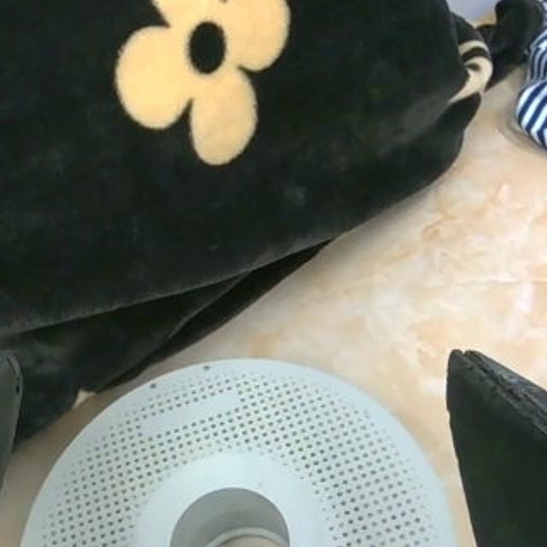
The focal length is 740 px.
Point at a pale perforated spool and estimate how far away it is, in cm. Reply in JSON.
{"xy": [270, 411], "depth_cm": 37.5}
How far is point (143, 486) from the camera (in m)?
0.36
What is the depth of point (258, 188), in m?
0.41
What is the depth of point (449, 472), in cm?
40.3
